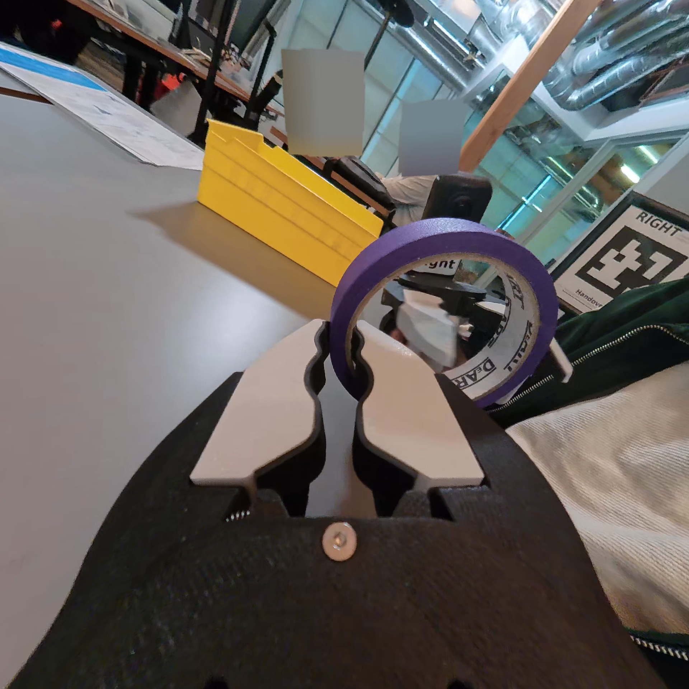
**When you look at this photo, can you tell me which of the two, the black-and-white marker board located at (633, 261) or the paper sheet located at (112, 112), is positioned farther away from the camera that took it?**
The black-and-white marker board

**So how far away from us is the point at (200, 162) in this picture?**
Approximately 54.9 cm

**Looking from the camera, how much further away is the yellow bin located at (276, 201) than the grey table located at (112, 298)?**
Approximately 18.8 cm

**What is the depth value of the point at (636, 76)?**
Approximately 242.4 cm

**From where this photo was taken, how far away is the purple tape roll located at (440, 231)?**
Approximately 10.1 cm

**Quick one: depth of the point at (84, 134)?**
Approximately 37.3 cm

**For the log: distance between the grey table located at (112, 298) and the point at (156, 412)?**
Approximately 10.4 cm

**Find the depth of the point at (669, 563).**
Approximately 16.9 cm

